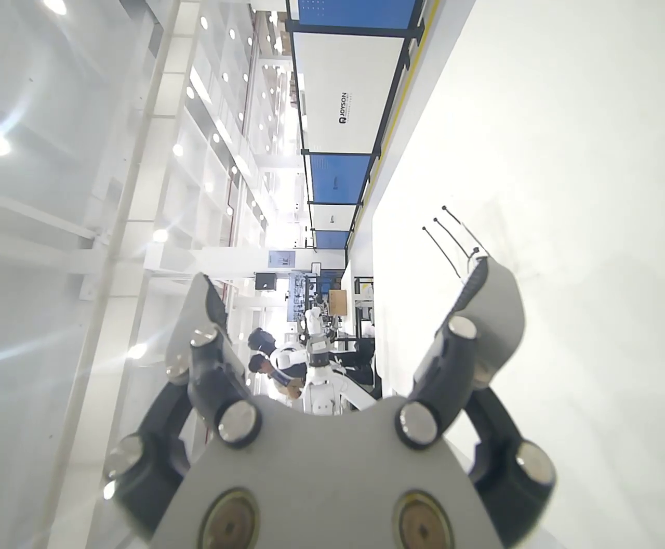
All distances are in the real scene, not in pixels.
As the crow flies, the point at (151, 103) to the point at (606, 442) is eight hundred twenty-one centimetres.
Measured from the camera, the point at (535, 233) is twenty-two centimetres away.
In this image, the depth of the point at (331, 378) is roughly sixty-eight centimetres.
